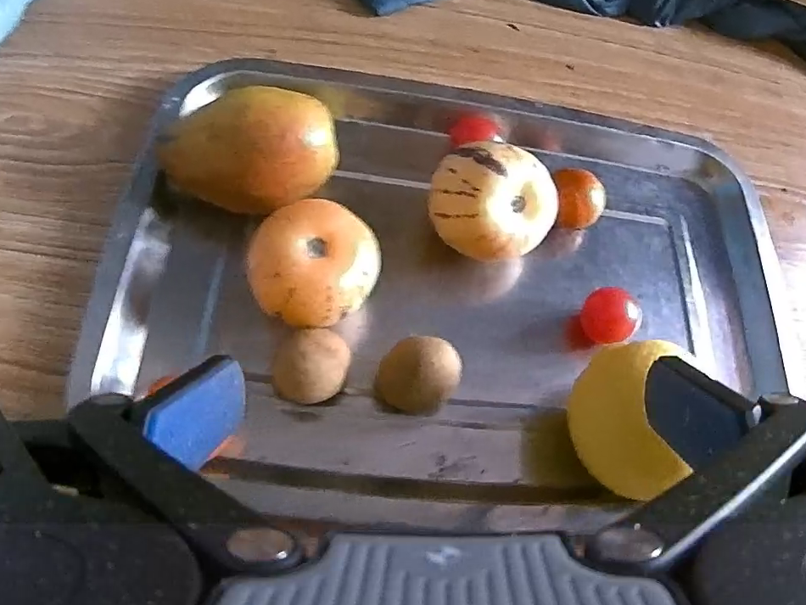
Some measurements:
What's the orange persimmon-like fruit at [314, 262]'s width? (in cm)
Best guess: 4.7 centimetres.
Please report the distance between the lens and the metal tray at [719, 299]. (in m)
The metal tray at [719, 299] sits about 0.286 metres away.
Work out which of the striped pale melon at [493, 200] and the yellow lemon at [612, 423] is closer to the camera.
I'd say the yellow lemon.
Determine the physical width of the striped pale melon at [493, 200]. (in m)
Maybe 0.054 metres.
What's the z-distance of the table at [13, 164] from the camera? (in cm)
Close to 24.6 centimetres.
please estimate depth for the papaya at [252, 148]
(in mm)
Roughly 226 millimetres from the viewpoint.
